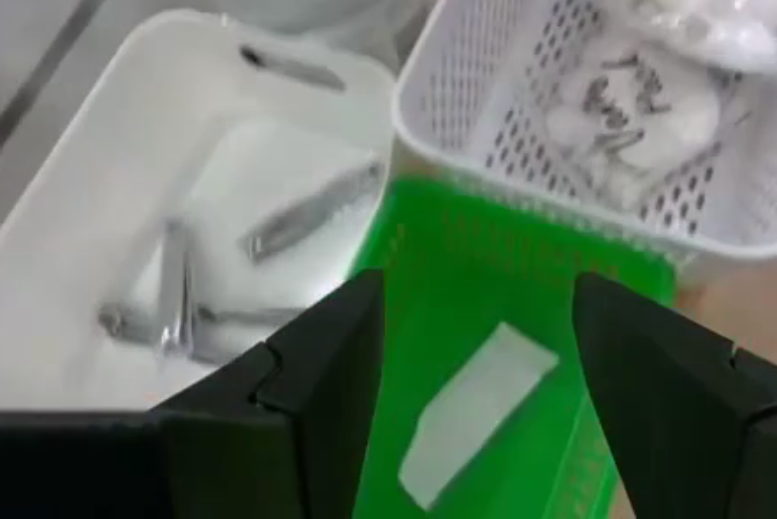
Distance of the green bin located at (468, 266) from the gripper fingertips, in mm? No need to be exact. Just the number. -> 163
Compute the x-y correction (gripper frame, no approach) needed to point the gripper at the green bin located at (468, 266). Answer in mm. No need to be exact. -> 8 to the right; 64 down
